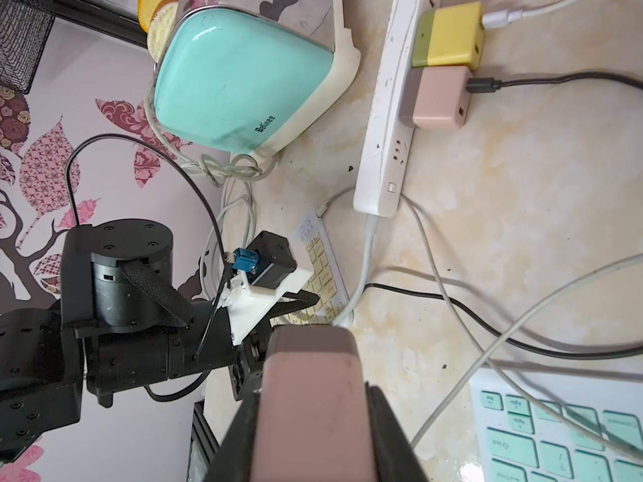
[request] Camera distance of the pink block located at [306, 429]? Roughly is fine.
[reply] 76 millimetres
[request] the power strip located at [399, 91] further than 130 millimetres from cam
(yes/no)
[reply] yes
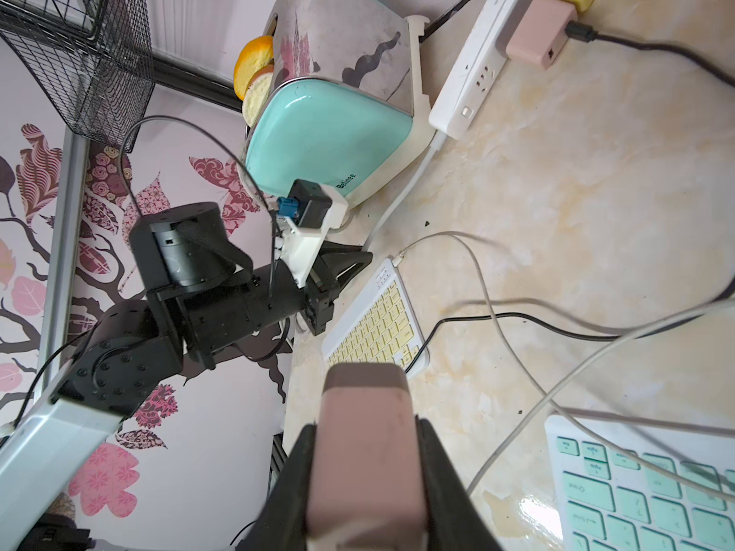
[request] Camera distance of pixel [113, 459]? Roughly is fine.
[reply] 624 millimetres
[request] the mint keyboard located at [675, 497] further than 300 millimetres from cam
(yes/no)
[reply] no
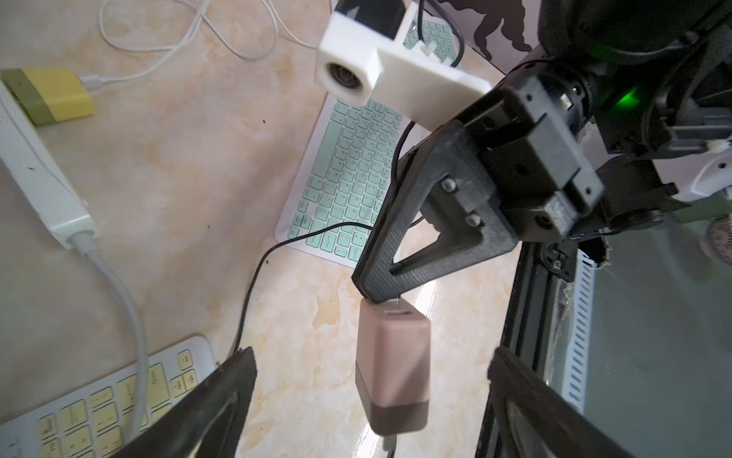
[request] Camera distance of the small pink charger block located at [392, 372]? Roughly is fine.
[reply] 105 millimetres
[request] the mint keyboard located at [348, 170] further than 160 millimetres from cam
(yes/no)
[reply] yes
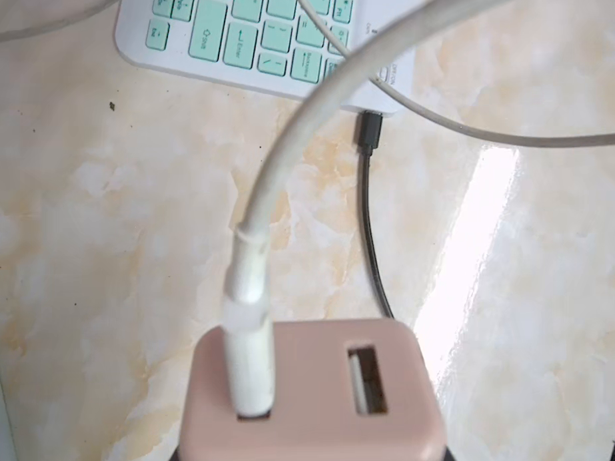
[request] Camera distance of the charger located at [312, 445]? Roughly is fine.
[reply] 64 millimetres
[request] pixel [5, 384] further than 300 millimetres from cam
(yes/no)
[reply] no
